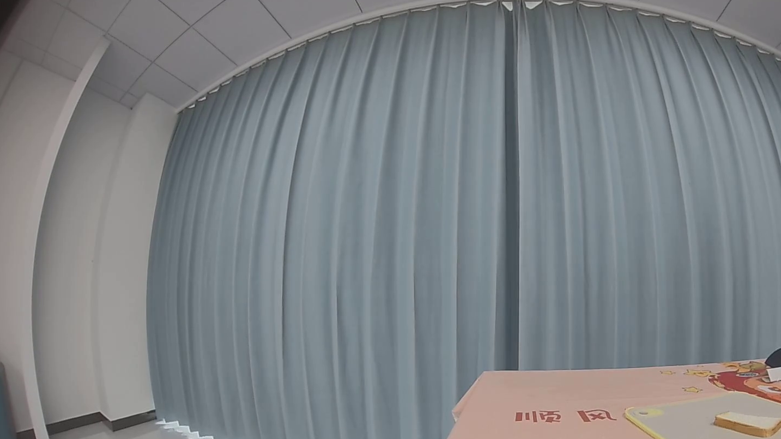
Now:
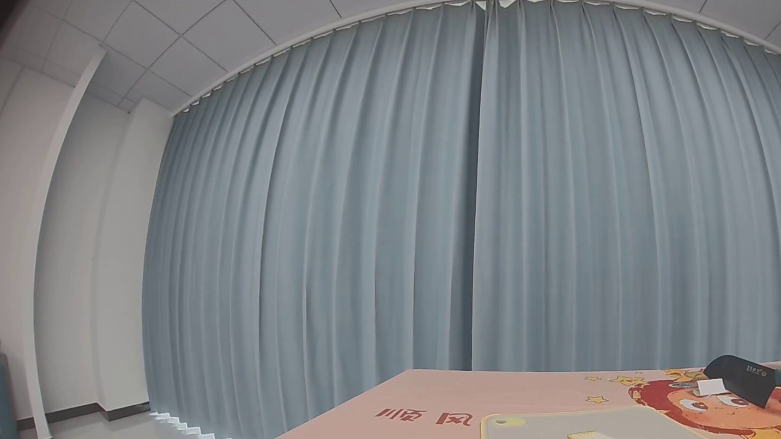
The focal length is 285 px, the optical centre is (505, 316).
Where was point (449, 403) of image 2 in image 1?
[571, 401]
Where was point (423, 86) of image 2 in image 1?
[455, 84]
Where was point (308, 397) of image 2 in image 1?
[338, 403]
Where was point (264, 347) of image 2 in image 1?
[287, 353]
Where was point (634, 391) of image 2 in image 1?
[714, 381]
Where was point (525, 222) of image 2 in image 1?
[567, 223]
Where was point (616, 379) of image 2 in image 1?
[689, 373]
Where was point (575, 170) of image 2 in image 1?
[611, 173]
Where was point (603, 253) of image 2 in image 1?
[640, 254]
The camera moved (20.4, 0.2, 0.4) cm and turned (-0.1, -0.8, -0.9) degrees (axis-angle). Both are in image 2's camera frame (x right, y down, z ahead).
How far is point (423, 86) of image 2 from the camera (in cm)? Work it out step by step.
In image 1: (455, 84)
Lens distortion: too large to triangulate
Depth by eye: about 119.7 cm
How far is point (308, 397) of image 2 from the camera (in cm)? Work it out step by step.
In image 1: (338, 403)
Lens distortion: too large to triangulate
Depth by eye: about 125.8 cm
